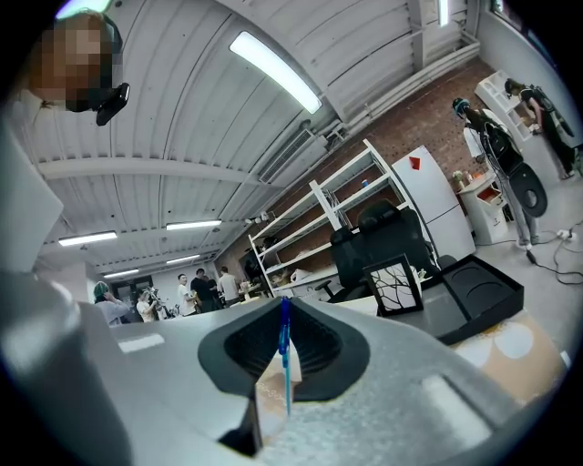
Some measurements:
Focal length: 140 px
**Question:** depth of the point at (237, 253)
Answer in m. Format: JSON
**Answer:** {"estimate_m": 4.74}

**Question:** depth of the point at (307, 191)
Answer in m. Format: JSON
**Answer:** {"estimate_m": 2.86}

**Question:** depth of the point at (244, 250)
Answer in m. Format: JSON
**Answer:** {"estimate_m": 4.34}

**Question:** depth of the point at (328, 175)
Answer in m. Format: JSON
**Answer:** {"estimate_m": 2.56}

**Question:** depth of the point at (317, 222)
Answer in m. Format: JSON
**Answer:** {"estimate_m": 2.24}

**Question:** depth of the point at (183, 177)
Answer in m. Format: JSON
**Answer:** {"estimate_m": 1.85}

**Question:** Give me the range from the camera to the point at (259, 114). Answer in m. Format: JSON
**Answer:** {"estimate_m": 1.51}

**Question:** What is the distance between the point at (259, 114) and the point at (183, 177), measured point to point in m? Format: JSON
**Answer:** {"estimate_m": 1.55}

